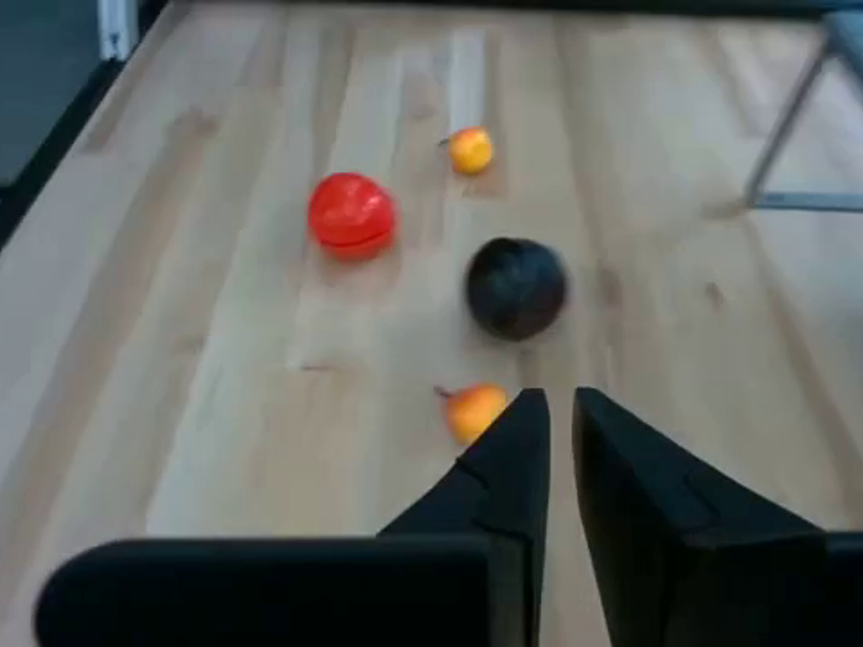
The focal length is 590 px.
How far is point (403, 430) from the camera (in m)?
0.309
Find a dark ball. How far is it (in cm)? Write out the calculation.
Position in the image: (516, 279)
Opposite edges: (516, 239), (516, 340)
Size in the image = 340 - 239 = 101 px
Physical size ≈ 5.5 cm
Distance = focal length × physical size / size in the image = 590 × 5.5 / 101 = 32.1 cm
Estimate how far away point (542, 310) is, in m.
0.314
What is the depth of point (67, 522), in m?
0.269
